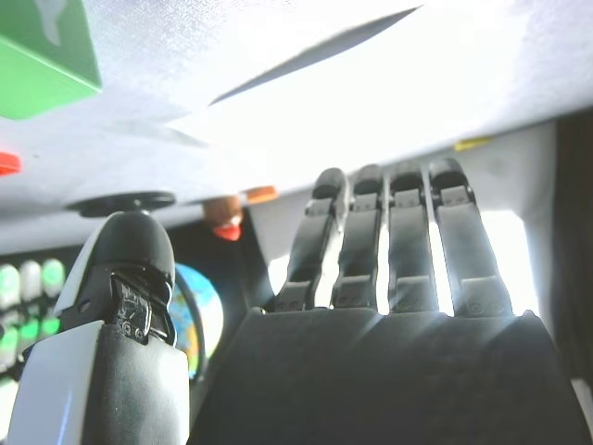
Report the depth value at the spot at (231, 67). 119 mm.
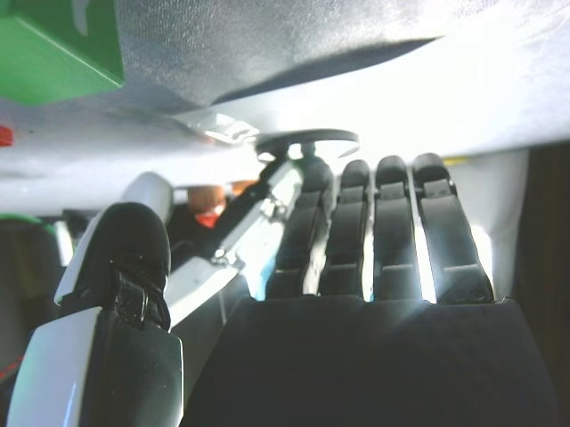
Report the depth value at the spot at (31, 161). 203 mm.
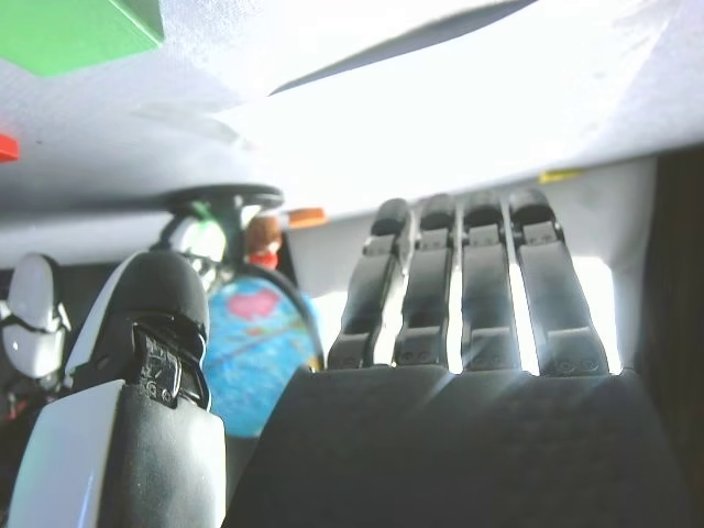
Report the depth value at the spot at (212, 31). 98 mm.
